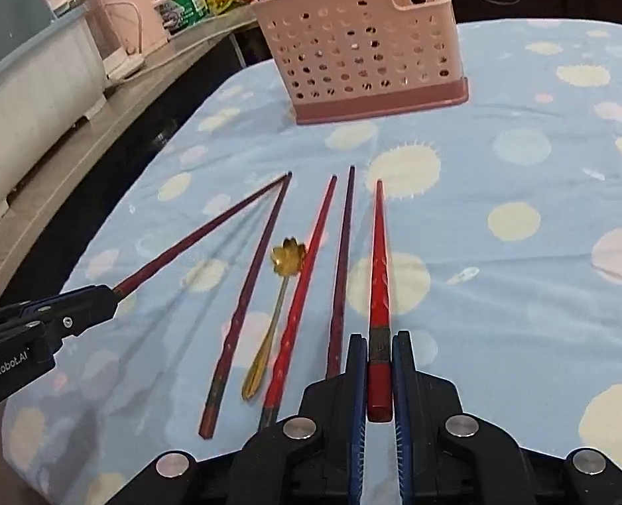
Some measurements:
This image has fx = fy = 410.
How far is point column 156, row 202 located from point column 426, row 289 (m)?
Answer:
about 0.321 m
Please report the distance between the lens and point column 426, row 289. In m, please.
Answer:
about 0.237 m
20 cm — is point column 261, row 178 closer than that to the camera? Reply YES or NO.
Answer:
NO
